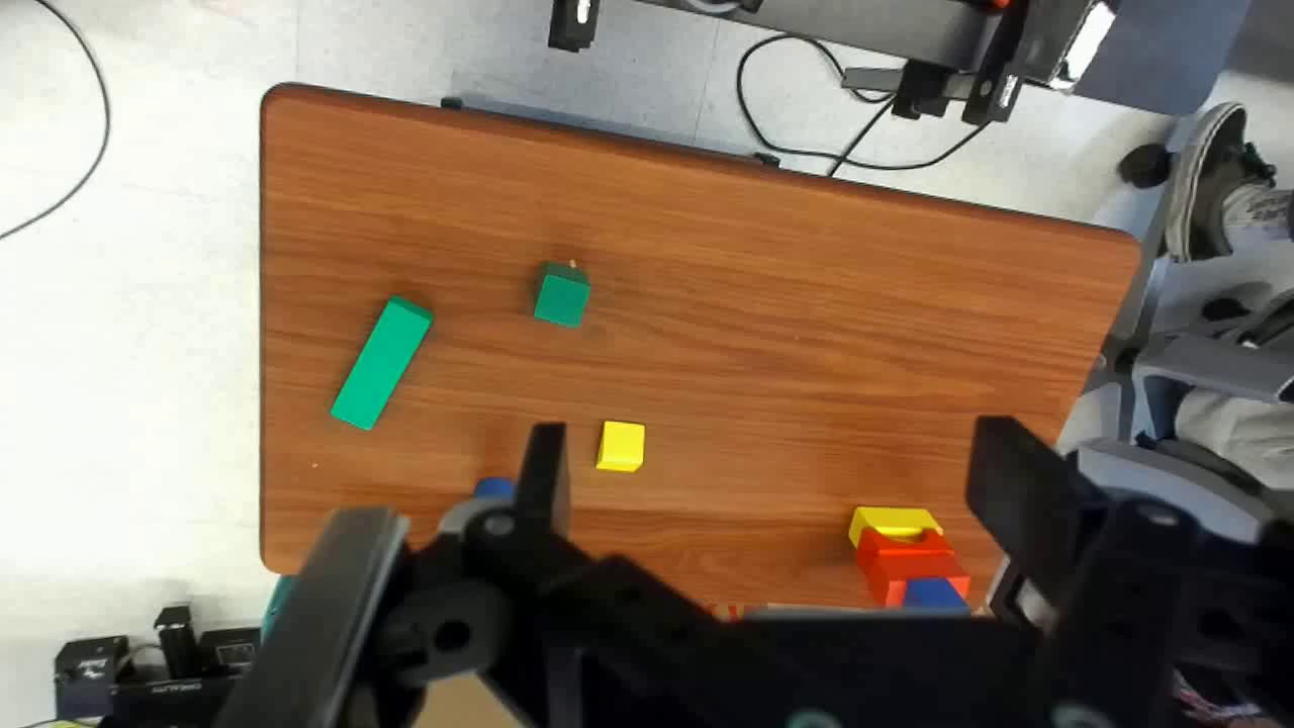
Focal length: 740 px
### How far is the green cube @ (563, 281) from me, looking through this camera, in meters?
0.453

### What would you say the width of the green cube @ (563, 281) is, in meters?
0.031

